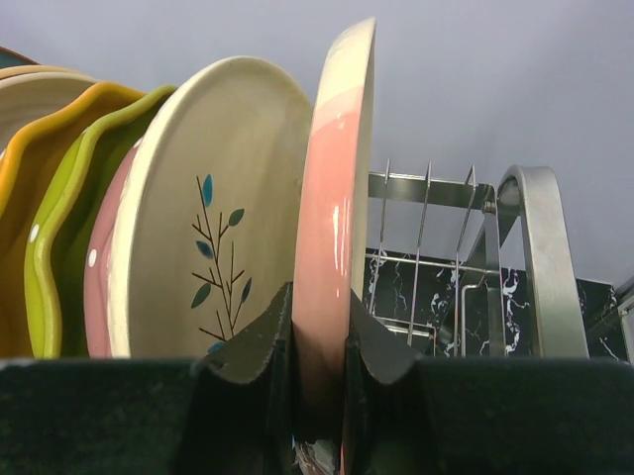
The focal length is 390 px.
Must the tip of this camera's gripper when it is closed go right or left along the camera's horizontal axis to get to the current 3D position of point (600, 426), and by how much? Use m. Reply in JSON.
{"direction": "right", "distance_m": 0.024}

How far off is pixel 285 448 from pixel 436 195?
0.841 ft

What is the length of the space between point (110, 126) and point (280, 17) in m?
0.298

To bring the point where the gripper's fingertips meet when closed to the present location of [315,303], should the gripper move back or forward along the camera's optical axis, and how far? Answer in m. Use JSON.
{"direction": "back", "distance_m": 0.049}

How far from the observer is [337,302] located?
0.326 ft

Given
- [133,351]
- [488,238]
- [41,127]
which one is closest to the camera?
[133,351]

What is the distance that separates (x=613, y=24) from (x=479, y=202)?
0.205 meters

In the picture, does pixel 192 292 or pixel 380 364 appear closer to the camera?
pixel 380 364

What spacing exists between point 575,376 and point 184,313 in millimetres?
132

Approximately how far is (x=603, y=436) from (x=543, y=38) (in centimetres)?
42.1

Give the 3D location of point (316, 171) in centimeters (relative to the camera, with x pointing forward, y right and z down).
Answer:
(10.4, -0.1, -1.9)

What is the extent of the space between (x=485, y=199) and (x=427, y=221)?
0.314 metres

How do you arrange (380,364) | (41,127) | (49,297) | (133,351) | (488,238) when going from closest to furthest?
(380,364) < (133,351) < (49,297) < (41,127) < (488,238)

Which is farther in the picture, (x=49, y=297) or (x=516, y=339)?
(x=516, y=339)

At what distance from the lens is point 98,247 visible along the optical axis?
0.434ft

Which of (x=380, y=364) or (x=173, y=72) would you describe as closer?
(x=380, y=364)

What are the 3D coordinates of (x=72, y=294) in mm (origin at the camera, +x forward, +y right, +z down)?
(141, -91, 19)

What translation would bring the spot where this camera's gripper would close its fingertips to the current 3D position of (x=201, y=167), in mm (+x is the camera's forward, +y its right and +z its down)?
(1, -45, -48)

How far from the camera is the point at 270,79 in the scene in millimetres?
192

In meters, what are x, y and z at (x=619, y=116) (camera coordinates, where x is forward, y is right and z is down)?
(0.395, 0.308, -0.129)

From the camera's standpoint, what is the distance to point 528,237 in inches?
8.12

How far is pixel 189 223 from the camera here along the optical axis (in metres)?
0.145

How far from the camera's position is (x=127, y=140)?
0.535 feet

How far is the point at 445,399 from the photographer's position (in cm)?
3.2

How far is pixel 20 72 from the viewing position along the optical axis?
0.184 metres

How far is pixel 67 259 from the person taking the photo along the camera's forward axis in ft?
0.459

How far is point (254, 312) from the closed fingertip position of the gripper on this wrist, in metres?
0.052
